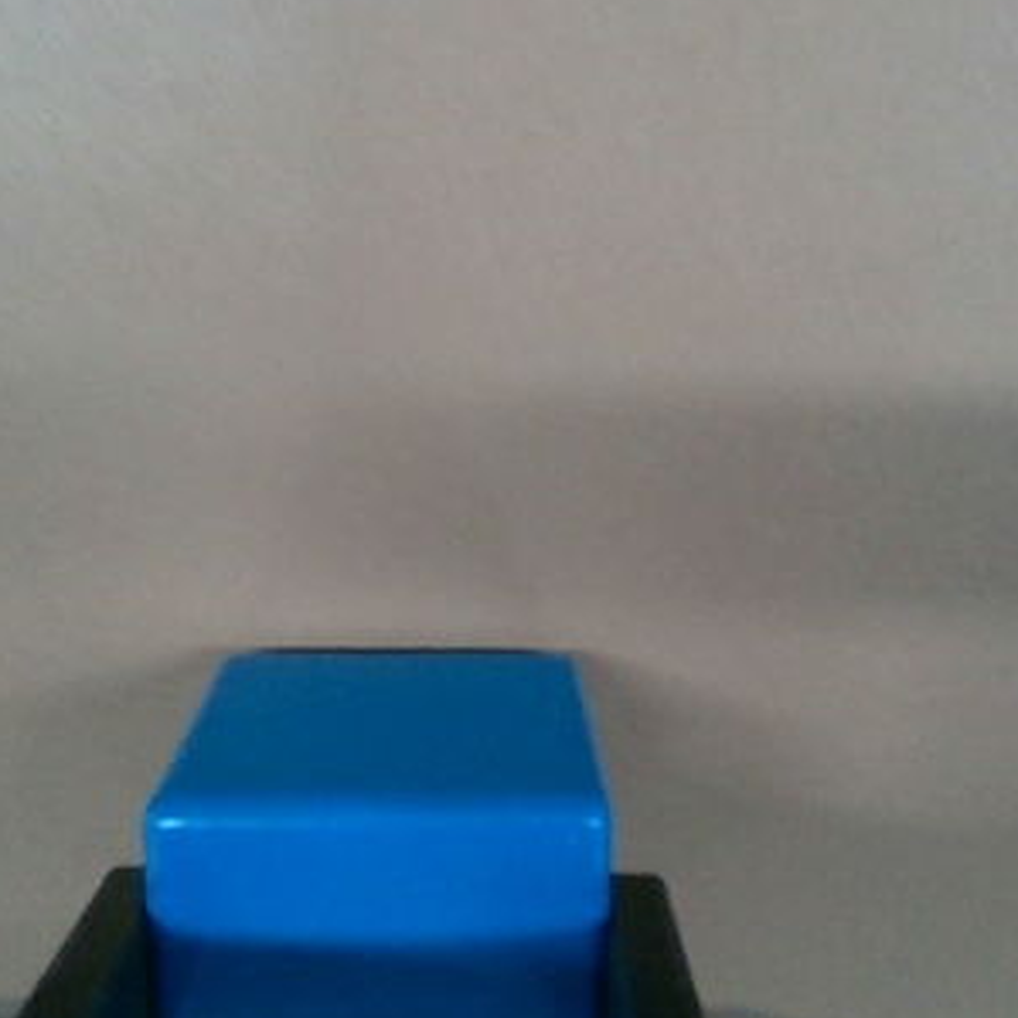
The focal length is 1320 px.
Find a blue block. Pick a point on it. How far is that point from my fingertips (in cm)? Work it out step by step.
Where the fingertips would meet: at (395, 948), depth ≈ 16.4 cm
Blue block: at (379, 822), depth ≈ 14.3 cm
Forward = object depth − fingertip depth = 14.3 − 16.4 = -2.1 cm
Right of the fingertips ≈ 0.0 cm
Down from the fingertips ≈ -2.1 cm
Distance = √(forward² + right² + down²) = √((-2.1)² + 0.0² + (-2.1)²) = 3.0 cm
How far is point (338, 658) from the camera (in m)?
0.19
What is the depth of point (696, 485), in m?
0.19
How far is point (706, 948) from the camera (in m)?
0.20
